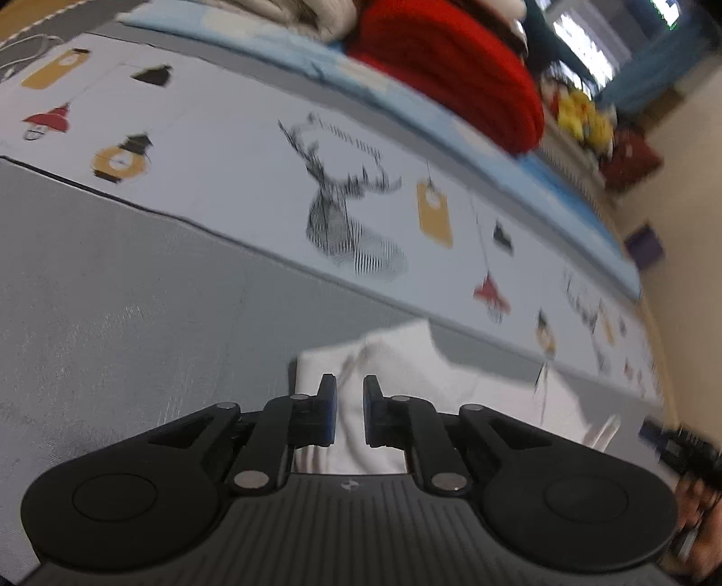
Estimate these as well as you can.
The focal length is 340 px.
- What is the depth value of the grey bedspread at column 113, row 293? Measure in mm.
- Looks like 204 mm.
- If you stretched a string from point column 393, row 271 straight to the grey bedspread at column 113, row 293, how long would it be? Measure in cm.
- That's roughly 27.3 cm.
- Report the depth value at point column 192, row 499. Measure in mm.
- I'd estimate 50 mm.
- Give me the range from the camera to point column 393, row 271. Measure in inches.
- 14.2 in, roughly.
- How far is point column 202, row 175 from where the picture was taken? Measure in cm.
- Its depth is about 29.2 cm.
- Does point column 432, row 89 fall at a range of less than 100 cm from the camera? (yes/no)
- yes
